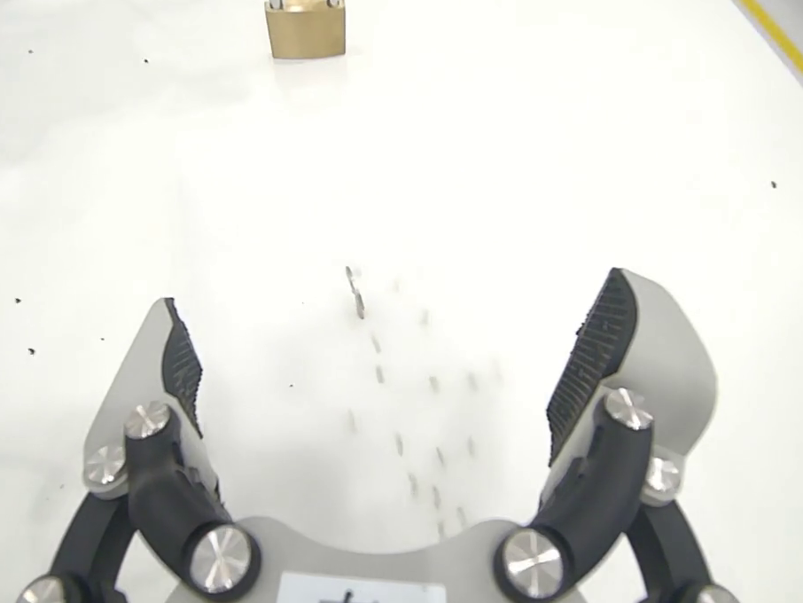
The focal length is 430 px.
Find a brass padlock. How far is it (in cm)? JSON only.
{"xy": [307, 26], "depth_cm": 24.3}
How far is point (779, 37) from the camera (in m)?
1.45
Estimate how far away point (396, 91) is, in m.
0.25
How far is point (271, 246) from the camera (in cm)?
20.8
